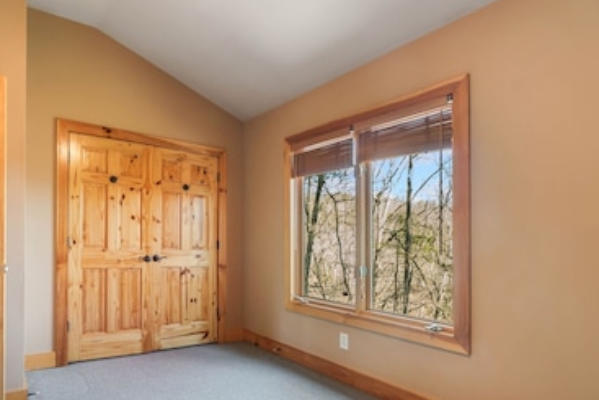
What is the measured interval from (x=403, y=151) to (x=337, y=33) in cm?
93

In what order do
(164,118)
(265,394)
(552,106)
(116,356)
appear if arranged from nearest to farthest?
(552,106) < (265,394) < (116,356) < (164,118)

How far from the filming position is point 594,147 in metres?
2.09

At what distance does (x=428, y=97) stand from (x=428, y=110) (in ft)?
0.26

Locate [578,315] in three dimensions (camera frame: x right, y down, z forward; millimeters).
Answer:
(1261, 559, 2047)

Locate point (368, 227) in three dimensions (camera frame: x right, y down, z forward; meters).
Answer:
(0.49, 0.24, 3.18)

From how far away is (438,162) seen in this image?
2.76 metres

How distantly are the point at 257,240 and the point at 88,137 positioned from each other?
1.93 metres

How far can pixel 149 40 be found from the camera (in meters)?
3.62

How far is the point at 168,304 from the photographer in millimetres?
3813

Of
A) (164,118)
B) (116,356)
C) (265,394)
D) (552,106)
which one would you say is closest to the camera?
(552,106)

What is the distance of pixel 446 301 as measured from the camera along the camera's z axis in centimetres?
264

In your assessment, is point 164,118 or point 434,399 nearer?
point 434,399

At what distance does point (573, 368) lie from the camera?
6.65 ft

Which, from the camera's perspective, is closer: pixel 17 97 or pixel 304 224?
pixel 17 97

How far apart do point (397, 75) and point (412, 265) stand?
1291 millimetres

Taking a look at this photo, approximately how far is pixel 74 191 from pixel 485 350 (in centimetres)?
335

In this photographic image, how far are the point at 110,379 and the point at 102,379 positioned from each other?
0.21ft

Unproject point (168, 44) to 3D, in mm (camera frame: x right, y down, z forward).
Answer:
(-1210, -1374, 3622)

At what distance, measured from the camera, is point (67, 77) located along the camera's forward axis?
3.41 m

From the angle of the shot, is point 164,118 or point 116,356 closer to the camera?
point 116,356

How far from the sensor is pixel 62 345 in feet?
10.1

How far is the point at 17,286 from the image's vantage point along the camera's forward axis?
229 centimetres
